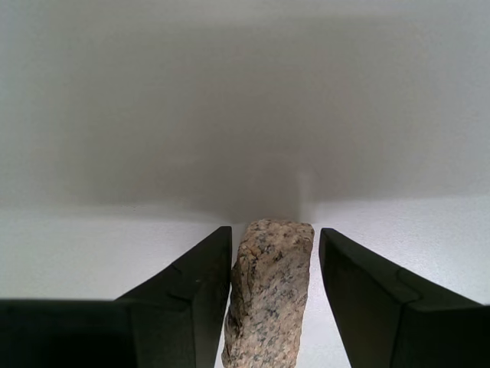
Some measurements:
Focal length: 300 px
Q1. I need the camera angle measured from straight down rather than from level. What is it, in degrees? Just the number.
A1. 14

